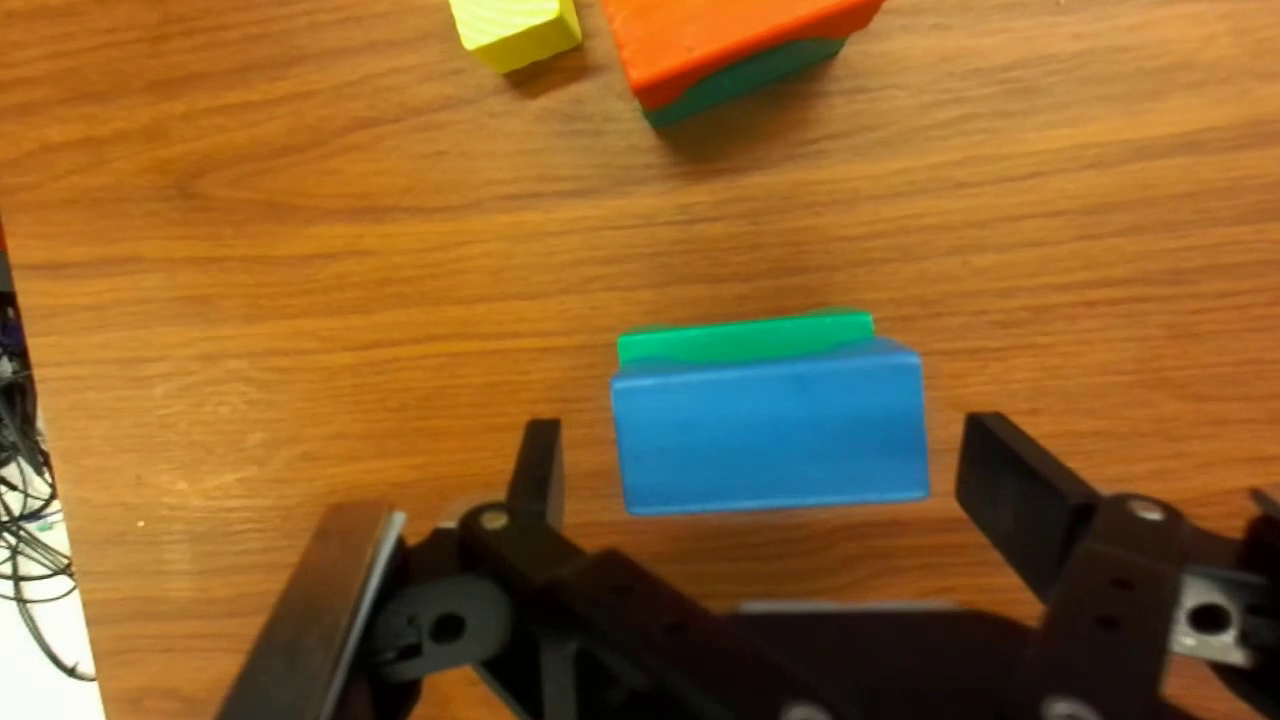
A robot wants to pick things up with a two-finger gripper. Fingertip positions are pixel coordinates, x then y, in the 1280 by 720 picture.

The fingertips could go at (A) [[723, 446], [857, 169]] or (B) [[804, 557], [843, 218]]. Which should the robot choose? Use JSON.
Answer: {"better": "B", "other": "finger_hits_object"}

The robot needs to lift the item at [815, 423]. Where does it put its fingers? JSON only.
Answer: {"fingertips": [[608, 437], [929, 361]]}

